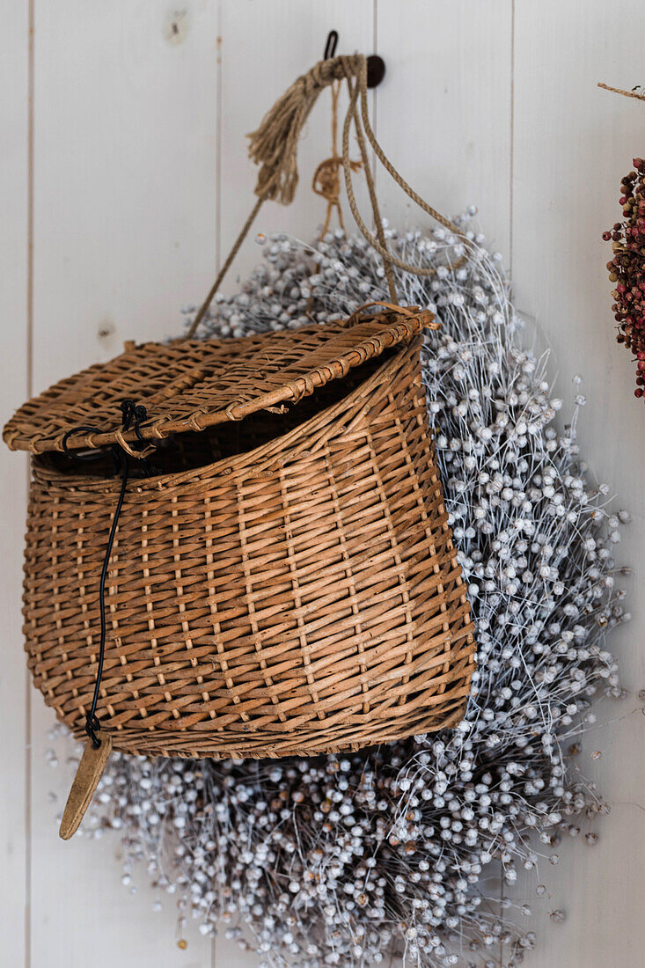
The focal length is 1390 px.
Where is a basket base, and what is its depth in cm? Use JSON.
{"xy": [280, 743], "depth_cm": 77.5}
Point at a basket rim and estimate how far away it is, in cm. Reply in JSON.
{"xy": [223, 465], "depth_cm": 76.3}
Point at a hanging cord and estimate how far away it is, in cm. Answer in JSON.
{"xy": [123, 470], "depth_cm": 79.6}
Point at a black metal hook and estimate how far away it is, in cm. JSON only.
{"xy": [371, 60], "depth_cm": 96.8}
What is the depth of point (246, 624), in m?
0.76
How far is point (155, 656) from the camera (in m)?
0.78
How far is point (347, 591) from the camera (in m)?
0.76
